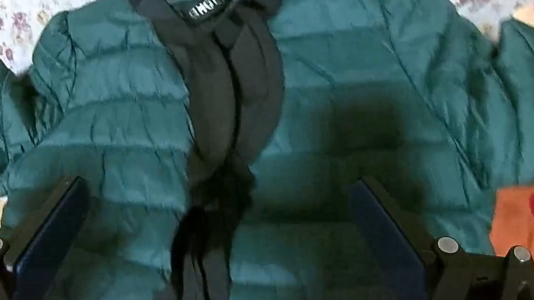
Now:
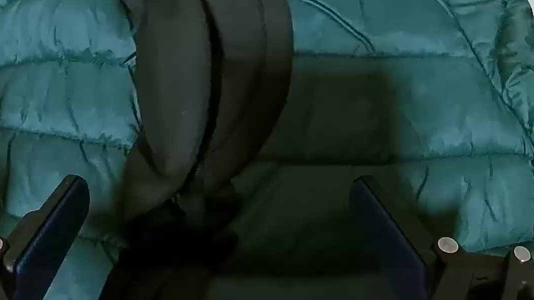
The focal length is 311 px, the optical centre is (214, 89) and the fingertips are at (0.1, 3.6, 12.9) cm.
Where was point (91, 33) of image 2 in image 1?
[156, 81]
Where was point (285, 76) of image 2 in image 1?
[279, 105]
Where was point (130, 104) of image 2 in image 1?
[187, 128]
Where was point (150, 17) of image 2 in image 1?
[195, 72]
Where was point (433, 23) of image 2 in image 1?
[378, 60]
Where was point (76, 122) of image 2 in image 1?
[152, 140]
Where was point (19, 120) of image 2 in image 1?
[109, 141]
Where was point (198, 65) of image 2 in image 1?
[227, 102]
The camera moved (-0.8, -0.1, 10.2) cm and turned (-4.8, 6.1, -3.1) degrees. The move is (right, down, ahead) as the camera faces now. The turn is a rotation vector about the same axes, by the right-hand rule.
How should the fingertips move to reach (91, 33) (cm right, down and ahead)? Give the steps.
Match in image 1: (156, 81)
Lens distortion: too large to triangulate
Estimated depth ≈ 17.4 cm
Right of the camera ≈ -7.4 cm
Down from the camera ≈ -3.4 cm
From the fingertips = (right, down, depth) − fingertips = (-7.4, -3.4, 17.4) − (0.1, 3.6, 12.9) = (-7.5, -7.0, 4.5) cm
Between the fingers? no
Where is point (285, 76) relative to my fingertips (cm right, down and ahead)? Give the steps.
Match in image 1: (279, 105)
Lens distortion: small
Corrected for the turn = (279, 105) rotated by (4.8, -6.1, 3.1) degrees = (245, 81)
Parallax in x = 245 − 285 = -40 px
Pixels from centre = 245 − 214 = 31 px
Depth = (focal length × move right − pixels from centre × move ahead) / parallax = (311 × (-0.8) − 31 × 10.2) / (-40) = (-248.8 − 316.2) / (-40) = -565 / (-40) = 14.1 cm
Right of the camera = (x − centre x) × depth / focal length = (285 − 214) × 14.1 / 311 = 3.2 cm
Down from the camera = (y − centre y) × depth / focal length = (76 − 89) × 14.1 / 311 = -0.6 cm
From the fingertips = (right, down, depth) − fingertips = (3.2, -0.6, 14.1) − (0.1, 3.6, 12.9) = (3.1, -4.2, 1.2) cm
Between the fingers? no
